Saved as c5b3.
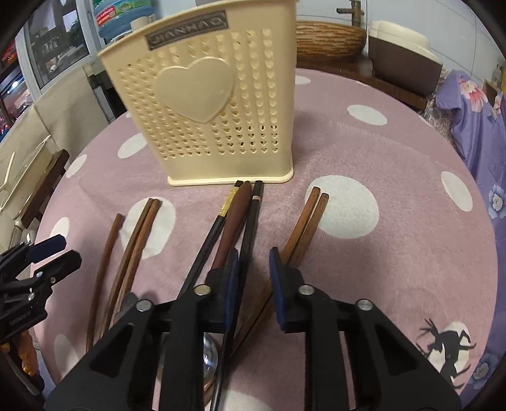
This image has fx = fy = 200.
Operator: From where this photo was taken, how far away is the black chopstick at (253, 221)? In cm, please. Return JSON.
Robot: {"estimate_cm": 15}
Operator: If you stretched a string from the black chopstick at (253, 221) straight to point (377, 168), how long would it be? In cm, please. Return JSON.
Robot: {"estimate_cm": 15}
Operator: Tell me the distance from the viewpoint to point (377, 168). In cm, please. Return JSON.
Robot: {"estimate_cm": 18}
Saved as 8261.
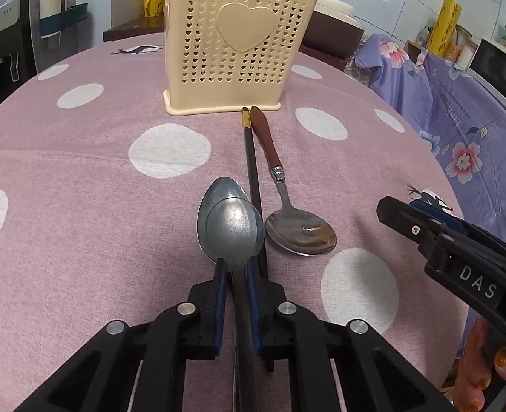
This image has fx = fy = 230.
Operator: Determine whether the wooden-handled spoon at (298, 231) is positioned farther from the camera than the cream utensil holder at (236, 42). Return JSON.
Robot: {"estimate": false}
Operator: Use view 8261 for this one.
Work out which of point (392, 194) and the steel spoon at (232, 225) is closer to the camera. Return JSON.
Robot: {"estimate": "steel spoon at (232, 225)"}
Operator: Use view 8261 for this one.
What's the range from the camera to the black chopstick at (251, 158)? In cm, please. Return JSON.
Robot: {"estimate_cm": 19}
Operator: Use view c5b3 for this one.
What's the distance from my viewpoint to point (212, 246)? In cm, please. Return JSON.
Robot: {"estimate_cm": 15}
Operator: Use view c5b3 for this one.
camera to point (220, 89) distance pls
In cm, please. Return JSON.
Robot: {"estimate_cm": 11}
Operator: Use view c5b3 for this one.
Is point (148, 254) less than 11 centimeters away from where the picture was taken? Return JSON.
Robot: {"estimate": false}
